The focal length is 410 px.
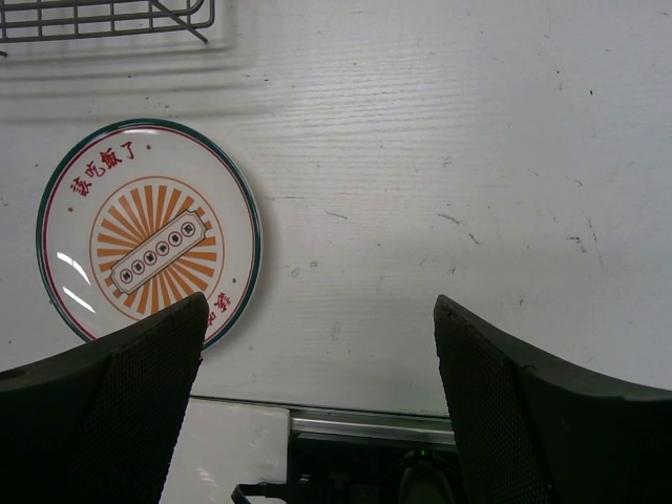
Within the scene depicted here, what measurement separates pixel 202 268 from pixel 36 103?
0.640 feet

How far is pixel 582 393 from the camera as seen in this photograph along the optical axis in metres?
0.064

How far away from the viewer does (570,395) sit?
6.3cm

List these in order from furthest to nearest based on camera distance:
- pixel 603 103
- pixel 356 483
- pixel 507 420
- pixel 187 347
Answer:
pixel 356 483 → pixel 603 103 → pixel 187 347 → pixel 507 420

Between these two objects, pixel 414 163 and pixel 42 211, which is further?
pixel 42 211

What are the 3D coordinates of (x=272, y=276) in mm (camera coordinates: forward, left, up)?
(307, 48, -14)

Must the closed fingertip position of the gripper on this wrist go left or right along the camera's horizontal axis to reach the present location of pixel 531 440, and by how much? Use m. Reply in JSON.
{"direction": "right", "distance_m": 0.042}

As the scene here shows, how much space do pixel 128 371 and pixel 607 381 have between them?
100mm

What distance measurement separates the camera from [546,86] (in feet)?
0.892

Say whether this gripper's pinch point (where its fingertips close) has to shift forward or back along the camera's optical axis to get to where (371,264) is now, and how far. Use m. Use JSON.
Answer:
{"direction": "forward", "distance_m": 0.146}

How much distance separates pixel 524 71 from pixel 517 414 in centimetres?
26.4

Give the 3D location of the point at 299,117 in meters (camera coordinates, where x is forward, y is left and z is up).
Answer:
(0.297, 0.027, 0.102)

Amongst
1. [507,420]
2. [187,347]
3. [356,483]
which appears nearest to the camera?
[507,420]

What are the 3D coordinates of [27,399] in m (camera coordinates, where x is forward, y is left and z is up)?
(0.063, 0.048, -0.022)

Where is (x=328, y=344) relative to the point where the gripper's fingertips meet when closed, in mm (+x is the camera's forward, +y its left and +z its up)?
(154, 0, -47)

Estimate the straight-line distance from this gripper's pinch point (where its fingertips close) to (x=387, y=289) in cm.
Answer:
15.2

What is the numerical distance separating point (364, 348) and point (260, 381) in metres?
0.085

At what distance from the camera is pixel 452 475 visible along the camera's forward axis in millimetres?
269

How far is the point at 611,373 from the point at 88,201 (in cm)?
40.3

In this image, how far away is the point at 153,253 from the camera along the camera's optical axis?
0.315 metres

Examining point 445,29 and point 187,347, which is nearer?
point 187,347

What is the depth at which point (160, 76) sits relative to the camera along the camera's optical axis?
0.311 meters

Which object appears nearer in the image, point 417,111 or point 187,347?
point 187,347

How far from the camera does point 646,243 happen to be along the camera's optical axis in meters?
0.269

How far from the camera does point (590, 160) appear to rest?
0.270 m

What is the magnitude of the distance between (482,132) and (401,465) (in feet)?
0.772

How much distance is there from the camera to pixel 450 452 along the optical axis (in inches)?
11.37
